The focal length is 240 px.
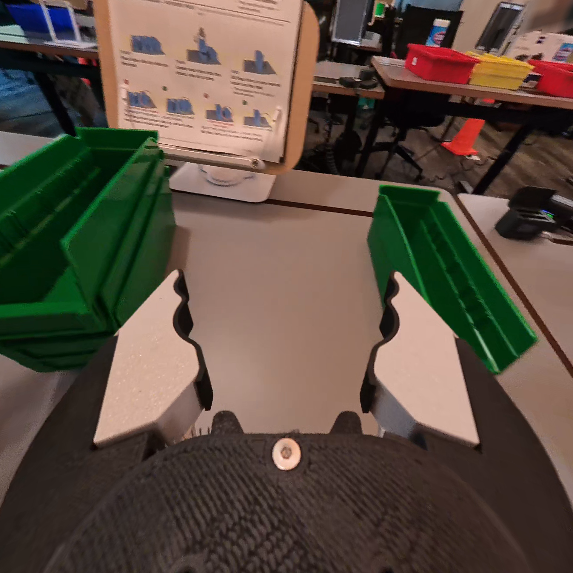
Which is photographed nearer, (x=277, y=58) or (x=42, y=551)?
(x=42, y=551)

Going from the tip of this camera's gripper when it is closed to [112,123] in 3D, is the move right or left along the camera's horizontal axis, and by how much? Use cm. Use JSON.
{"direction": "left", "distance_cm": 30.2}

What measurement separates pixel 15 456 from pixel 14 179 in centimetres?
25.7

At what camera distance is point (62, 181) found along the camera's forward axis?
0.285 metres

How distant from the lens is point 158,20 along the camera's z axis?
36.0 centimetres

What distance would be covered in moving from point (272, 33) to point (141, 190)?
12.34 inches

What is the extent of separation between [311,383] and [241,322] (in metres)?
0.121

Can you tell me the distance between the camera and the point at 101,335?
0.219 m

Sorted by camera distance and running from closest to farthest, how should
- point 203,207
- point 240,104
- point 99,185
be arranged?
point 99,185, point 240,104, point 203,207

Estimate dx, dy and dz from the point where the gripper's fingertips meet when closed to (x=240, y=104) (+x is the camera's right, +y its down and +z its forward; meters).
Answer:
(-0.076, -0.285, 0.244)

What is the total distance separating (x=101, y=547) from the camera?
0.038 meters

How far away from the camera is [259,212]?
0.499m

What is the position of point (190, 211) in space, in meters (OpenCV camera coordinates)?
(-0.192, -0.150, 0.483)

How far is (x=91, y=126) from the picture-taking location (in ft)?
6.964

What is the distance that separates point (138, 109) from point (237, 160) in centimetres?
18.4

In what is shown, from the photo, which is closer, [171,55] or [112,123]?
[171,55]

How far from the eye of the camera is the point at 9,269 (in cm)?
21.6

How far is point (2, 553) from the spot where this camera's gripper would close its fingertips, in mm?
136

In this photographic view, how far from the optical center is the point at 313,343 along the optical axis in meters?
0.320

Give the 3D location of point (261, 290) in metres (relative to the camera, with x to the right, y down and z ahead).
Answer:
(-0.038, 0.007, 0.369)

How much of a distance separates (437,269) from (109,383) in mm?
421

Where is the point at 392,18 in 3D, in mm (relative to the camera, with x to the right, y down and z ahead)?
(1038, -2620, 2346)

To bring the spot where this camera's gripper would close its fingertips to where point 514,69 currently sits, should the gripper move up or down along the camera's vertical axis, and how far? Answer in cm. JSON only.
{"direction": "up", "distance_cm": 114.1}

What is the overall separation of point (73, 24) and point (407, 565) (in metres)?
2.265

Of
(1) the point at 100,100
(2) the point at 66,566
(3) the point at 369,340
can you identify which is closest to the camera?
(2) the point at 66,566

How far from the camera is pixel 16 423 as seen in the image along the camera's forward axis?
237 millimetres

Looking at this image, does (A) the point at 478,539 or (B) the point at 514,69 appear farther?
(B) the point at 514,69
